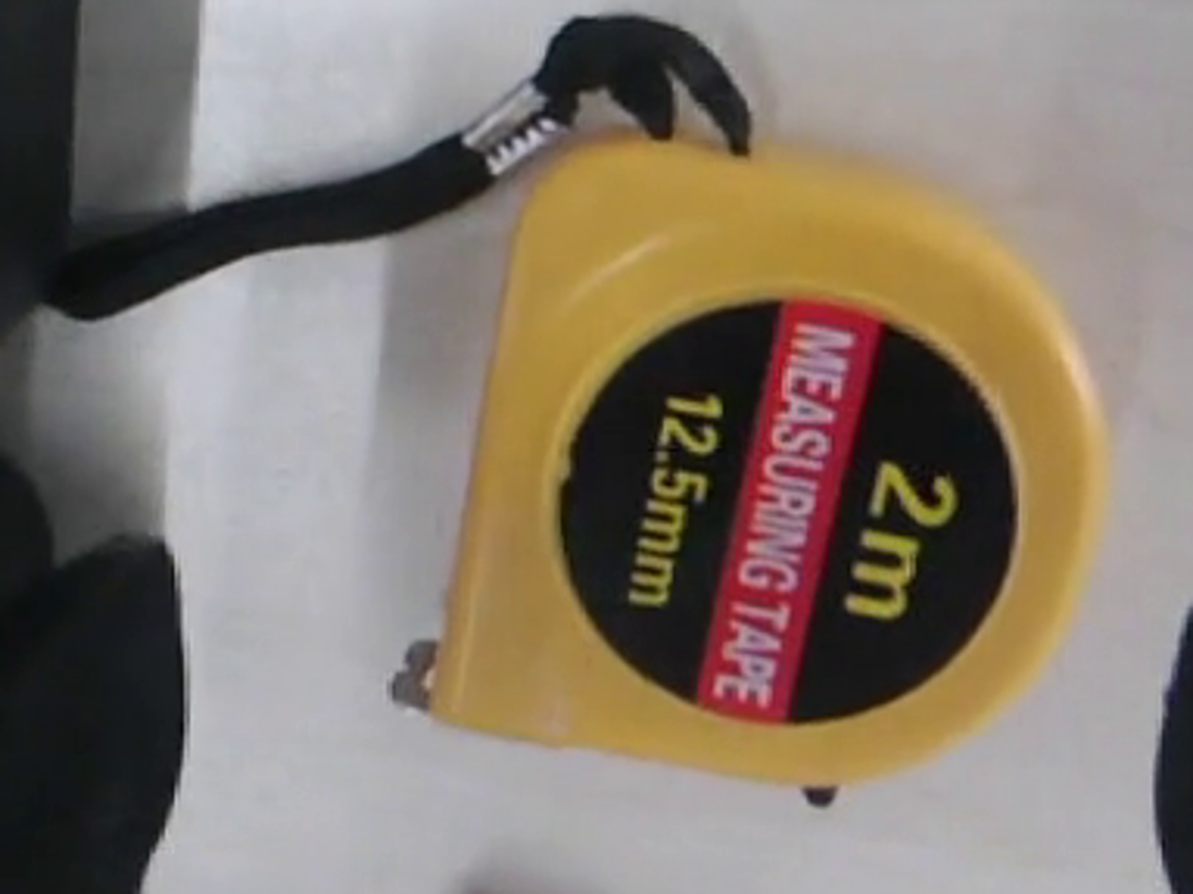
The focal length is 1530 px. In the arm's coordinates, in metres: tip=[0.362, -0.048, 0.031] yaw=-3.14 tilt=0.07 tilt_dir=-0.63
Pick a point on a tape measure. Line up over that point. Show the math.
Tape measure: pixel (786, 468)
Going straight down, the gripper lands at: (671, 599)
Offset right in the picture ≈ 0.010 m
Offset up in the picture ≈ 0.013 m
Picture right, in the arm's axes = (cos(yaw), sin(yaw)) = (cos(-3.14), sin(-3.14)) = (-1.000, -0.002)
Picture up, in the arm's axes = (-sin(yaw), cos(yaw)) = (0.002, -1.000)
Move = offset right · picture right + offset up · picture up = 0.010 · (-1.000, -0.002) + 0.013 · (0.002, -1.000) = (-0.010, -0.013) m
Target = tip + move = (0.362, -0.048) + (-0.010, -0.013) = (0.352, -0.061) m
Distance to move = √((-0.010)² + (-0.013)²) = 0.016 m
Already lined up (within 0.02 m)? 0.016 < 0.02, so yes
